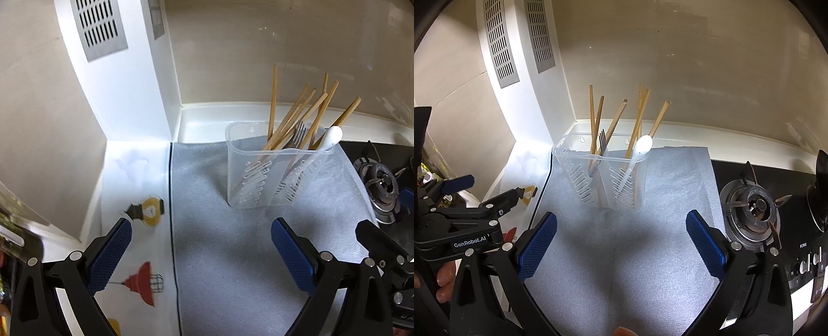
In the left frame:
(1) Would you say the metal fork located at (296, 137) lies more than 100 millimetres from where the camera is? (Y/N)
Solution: Y
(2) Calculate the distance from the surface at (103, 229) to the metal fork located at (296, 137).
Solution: 353 millimetres
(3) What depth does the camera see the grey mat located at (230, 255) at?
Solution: 262 millimetres
